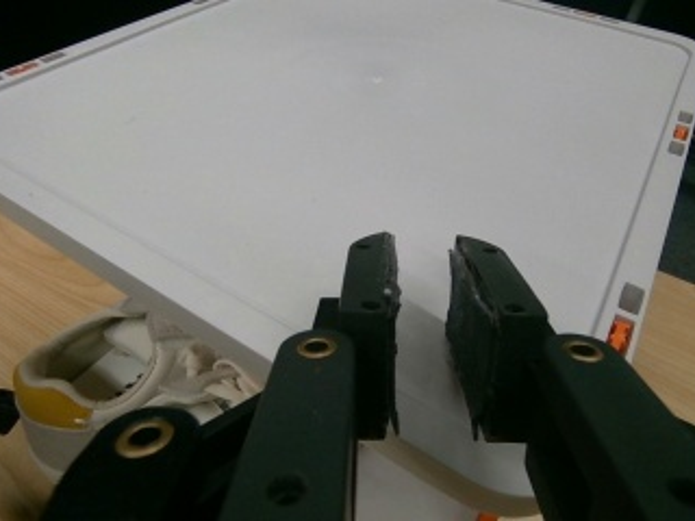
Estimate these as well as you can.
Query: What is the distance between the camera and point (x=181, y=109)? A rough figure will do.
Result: ~18 cm
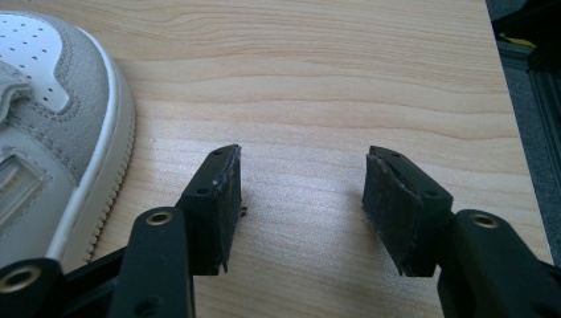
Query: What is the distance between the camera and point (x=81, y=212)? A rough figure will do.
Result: ~9 cm
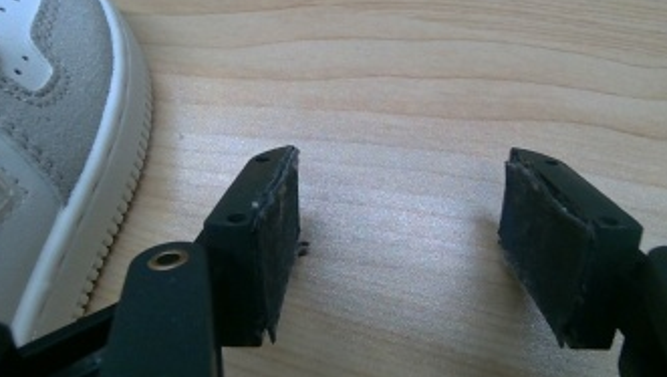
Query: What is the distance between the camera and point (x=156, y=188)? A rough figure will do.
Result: ~12 cm
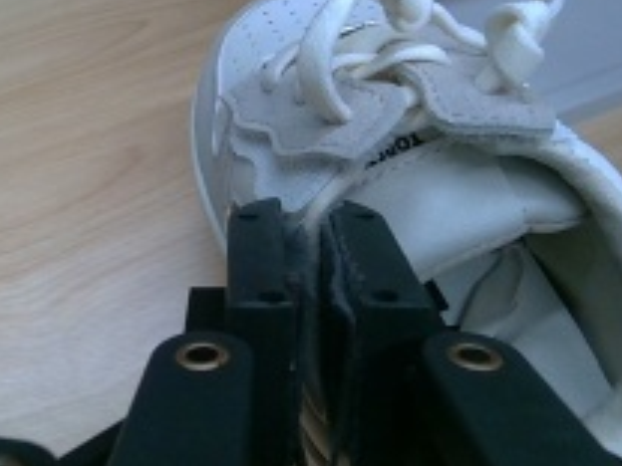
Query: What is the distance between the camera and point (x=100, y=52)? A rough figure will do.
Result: ~25 cm
